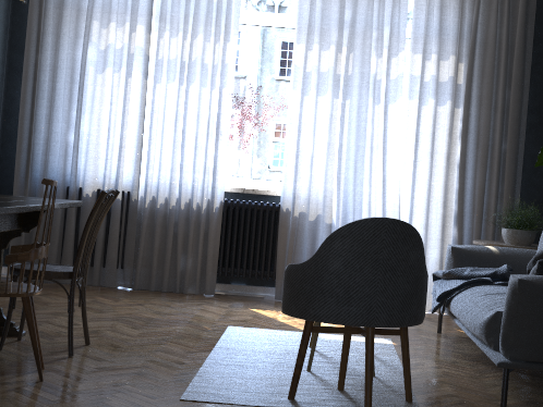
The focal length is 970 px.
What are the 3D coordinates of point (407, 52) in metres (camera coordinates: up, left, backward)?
(1.22, -1.10, -7.72)

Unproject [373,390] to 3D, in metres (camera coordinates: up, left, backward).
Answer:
(-0.85, -0.47, -4.42)

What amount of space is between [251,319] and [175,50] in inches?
89.1

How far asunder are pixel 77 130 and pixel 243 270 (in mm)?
1654

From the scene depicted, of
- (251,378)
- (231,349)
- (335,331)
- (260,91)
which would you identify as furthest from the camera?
(260,91)

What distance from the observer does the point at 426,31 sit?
7.27m

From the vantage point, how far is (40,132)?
24.7ft

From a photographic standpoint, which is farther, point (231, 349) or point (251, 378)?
point (231, 349)

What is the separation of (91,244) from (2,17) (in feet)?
10.7

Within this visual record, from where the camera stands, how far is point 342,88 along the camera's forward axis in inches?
288

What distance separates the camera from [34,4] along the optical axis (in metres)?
7.48

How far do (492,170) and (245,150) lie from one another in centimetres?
197

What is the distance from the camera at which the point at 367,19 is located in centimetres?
731

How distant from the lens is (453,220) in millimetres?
7303

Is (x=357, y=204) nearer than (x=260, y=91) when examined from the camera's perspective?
Yes

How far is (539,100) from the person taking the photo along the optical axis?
24.5ft

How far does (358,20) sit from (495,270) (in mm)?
2605

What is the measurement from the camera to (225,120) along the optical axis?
741cm

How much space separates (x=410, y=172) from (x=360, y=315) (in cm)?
353

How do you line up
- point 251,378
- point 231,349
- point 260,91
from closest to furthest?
point 251,378 < point 231,349 < point 260,91

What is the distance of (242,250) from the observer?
24.9 ft

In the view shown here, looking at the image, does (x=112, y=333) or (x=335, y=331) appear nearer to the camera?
(x=335, y=331)

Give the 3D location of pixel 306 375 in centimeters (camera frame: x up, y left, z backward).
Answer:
(-82, -17, -465)
